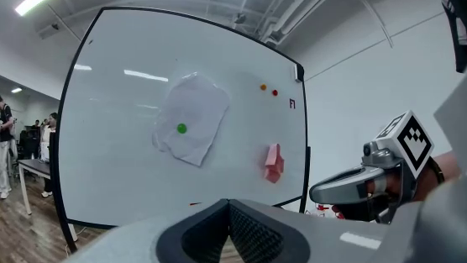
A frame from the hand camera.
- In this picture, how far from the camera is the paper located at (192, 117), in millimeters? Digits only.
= 438
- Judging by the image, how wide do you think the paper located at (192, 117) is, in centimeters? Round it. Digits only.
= 22
